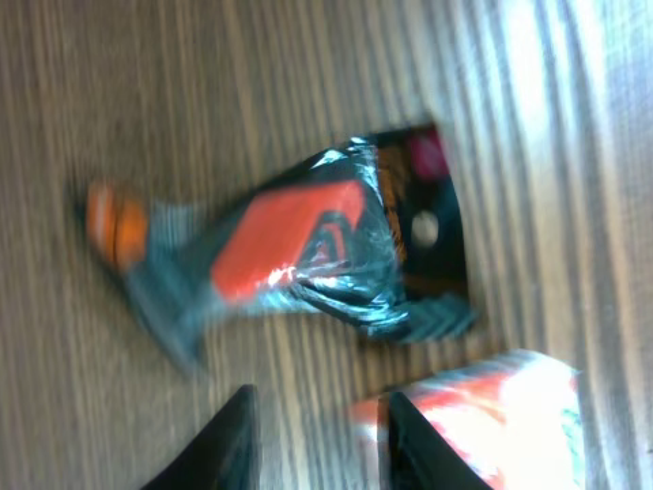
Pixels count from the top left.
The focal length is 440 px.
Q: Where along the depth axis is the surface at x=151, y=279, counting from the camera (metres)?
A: roughly 0.162 metres
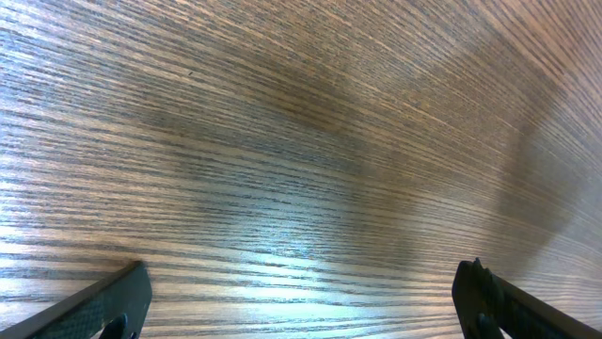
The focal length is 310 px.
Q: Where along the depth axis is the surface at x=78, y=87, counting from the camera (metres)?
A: roughly 0.074 metres
